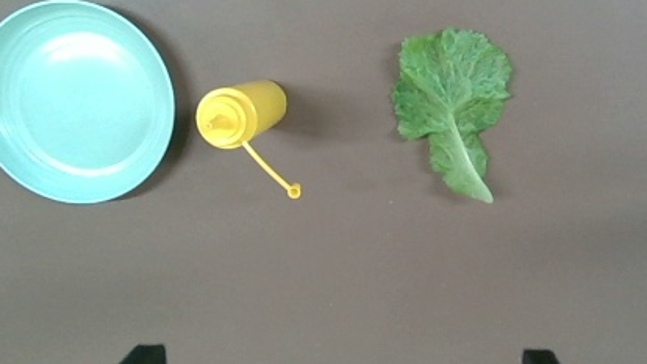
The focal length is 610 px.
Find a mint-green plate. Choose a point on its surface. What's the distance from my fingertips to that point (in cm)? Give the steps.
Where the fingertips would meet: pixel (349, 363), depth ≈ 16.4 cm
Mint-green plate: pixel (71, 92), depth ≈ 60.1 cm
Forward = object depth - fingertip depth = 60.1 - 16.4 = 43.7 cm
Right of the fingertips ≈ -30.7 cm
Down from the fingertips ≈ -11.0 cm
Distance = sqrt(forward^2 + right^2 + down^2) = sqrt(43.7^2 + (-30.7)^2 + (-11.0)^2) = 54.5 cm
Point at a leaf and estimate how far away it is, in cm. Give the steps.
Position in the image: (450, 92)
Edges: (437, 173), (461, 29)
Span in pixels = sqrt((461 - 437)^2 + (173 - 29)^2) = 146 px
True span ≈ 14.2 cm
Distance = focal length * true span / span in pixels = 610 * 14.2 / 146 = 59.3 cm
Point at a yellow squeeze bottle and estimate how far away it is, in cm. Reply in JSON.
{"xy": [232, 116], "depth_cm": 45.7}
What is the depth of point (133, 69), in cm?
59.4
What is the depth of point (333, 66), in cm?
60.0
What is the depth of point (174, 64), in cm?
60.0
